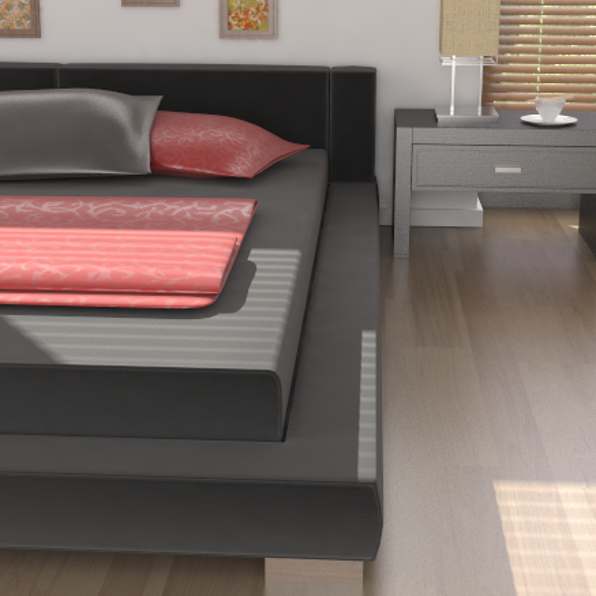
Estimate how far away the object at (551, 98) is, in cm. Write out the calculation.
Edges: (533, 98), (573, 97)
True size ~ 12.8 cm
Apparent size = sqrt((573 - 533)**2 + (98 - 97)**2) = 40 px
Focal length ~ 1210 px
Distance from the camera = focal length * true size / apparent size = 1210 * 12.8 / 40 = 387.2 cm
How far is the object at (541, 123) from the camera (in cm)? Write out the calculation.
Edges: (520, 119), (577, 121)
True size ~ 18.3 cm
Apparent size = sqrt((577 - 520)**2 + (121 - 119)**2) = 57 px
Distance from the camera = focal length * true size / apparent size = 1210 * 18.3 / 57 = 388.5 cm
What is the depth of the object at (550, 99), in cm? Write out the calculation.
Edges: (532, 99), (573, 98)
True size ~ 13.0 cm
Apparent size = sqrt((573 - 532)**2 + (99 - 98)**2) = 41 px
Distance from the camera = focal length * true size / apparent size = 1210 * 13.0 / 41 = 383.7 cm
